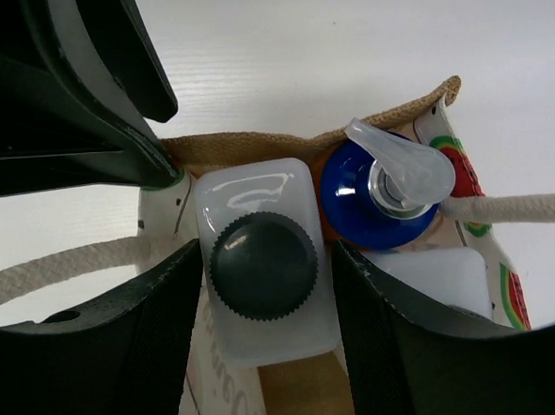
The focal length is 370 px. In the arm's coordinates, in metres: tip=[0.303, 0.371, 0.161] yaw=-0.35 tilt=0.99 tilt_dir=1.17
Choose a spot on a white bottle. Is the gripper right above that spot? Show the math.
White bottle: at (269, 284)
Going straight down, the gripper lands at: (265, 248)
Offset right in the image ≈ -0.001 m
Offset up in the image ≈ -0.010 m
Image right, in the arm's axes = (cos(yaw), sin(yaw)) = (cos(-0.35), sin(-0.35)) = (0.939, -0.343)
Image up, in the arm's axes = (-sin(yaw), cos(yaw)) = (0.343, 0.939)
Move = offset right × image right + offset up × image up = -0.001 × (0.939, -0.343) + (-0.010) × (0.343, 0.939) = (-0.004, -0.009) m
Target = tip + move = (0.303, 0.371) + (-0.004, -0.009) = (0.299, 0.362) m
Length of the move = √((-0.004)² + (-0.009)²) = 0.010 m
Lined up (within 0.02 m)? 0.010 < 0.02, so yes
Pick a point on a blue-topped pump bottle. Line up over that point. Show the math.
Blue-topped pump bottle: at (384, 183)
Going straight down, the gripper lands at: (265, 248)
Offset right in the image ≈ 0.043 m
Offset up in the image ≈ 0.025 m
Image right, in the arm's axes = (cos(yaw), sin(yaw)) = (cos(-0.35), sin(-0.35)) = (0.939, -0.343)
Image up, in the arm's axes = (-sin(yaw), cos(yaw)) = (0.343, 0.939)
Move = offset right × image right + offset up × image up = 0.043 × (0.939, -0.343) + 0.025 × (0.343, 0.939) = (0.049, 0.009) m
Target = tip + move = (0.303, 0.371) + (0.049, 0.009) = (0.352, 0.380) m
Length of the move = √(0.049² + 0.009²) = 0.050 m
Lined up before moving (within 0.02 m)? 0.050 ≥ 0.02, so no
